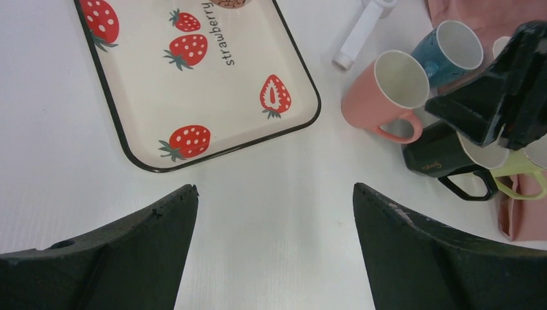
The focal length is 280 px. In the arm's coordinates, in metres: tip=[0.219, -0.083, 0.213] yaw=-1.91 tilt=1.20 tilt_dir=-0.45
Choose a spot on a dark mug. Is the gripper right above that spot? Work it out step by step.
Dark mug: pixel (443, 156)
Going straight down, the gripper lands at: (231, 219)
Offset right in the picture ≈ 0.259 m
Offset up in the picture ≈ 0.077 m
Picture right, in the arm's axes = (cos(yaw), sin(yaw)) = (cos(-1.91), sin(-1.91)) = (-0.333, -0.943)
Picture up, in the arm's axes = (-sin(yaw), cos(yaw)) = (0.943, -0.333)
Move = offset right · picture right + offset up · picture up = 0.259 · (-0.333, -0.943) + 0.077 · (0.943, -0.333) = (-0.014, -0.270) m
Goal = tip + move = (0.219, -0.083) + (-0.014, -0.270) = (0.205, -0.353) m
Distance to move = √((-0.014)² + (-0.270)²) = 0.270 m
Lined up (within 0.02 m)? 0.270 ≥ 0.02, so no
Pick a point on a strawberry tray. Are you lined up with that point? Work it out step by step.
Strawberry tray: pixel (209, 88)
Going straight down, the gripper lands at: (231, 219)
Offset right in the picture ≈ -0.037 m
Offset up in the picture ≈ 0.171 m
Picture right, in the arm's axes = (cos(yaw), sin(yaw)) = (cos(-1.91), sin(-1.91)) = (-0.333, -0.943)
Picture up, in the arm's axes = (-sin(yaw), cos(yaw)) = (0.943, -0.333)
Move = offset right · picture right + offset up · picture up = -0.037 · (-0.333, -0.943) + 0.171 · (0.943, -0.333) = (0.174, -0.022) m
Goal = tip + move = (0.219, -0.083) + (0.174, -0.022) = (0.393, -0.105) m
Distance to move = √(0.174² + (-0.022)²) = 0.175 m
Lined up (within 0.02 m)? 0.175 ≥ 0.02, so no
